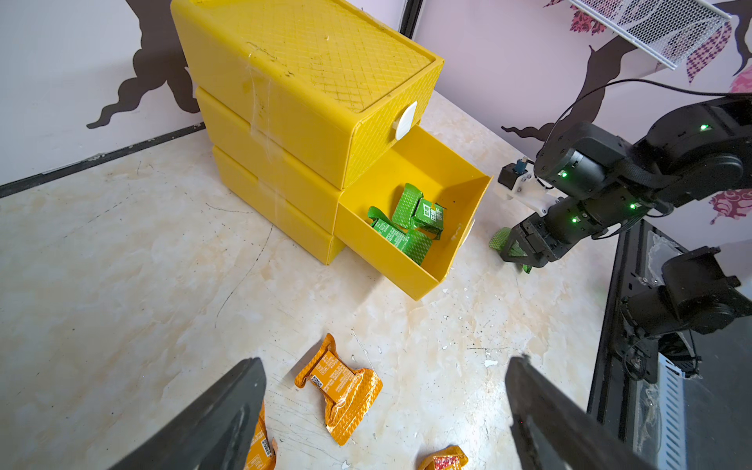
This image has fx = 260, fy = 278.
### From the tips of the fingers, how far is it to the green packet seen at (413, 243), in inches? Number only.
8.9

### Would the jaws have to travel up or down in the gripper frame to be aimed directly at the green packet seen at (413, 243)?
down

